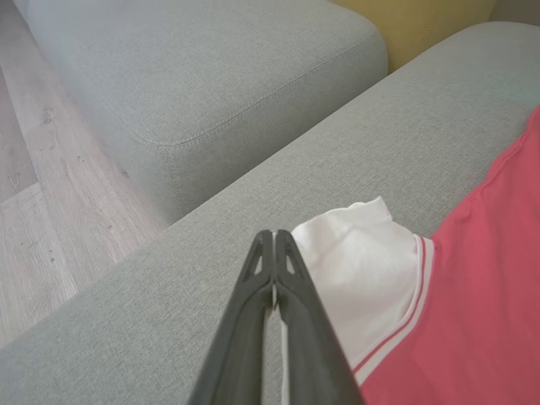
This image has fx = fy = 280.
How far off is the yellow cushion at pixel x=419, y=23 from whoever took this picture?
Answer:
0.560 m
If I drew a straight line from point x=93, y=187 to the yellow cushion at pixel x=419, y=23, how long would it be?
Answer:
0.946 m
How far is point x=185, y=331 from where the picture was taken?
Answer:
0.207 m
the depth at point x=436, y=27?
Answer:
0.556 m
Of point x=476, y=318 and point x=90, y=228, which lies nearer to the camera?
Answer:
point x=476, y=318
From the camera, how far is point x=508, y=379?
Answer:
0.161 m
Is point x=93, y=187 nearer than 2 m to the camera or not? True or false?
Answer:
true
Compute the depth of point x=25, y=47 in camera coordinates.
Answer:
1.560 m
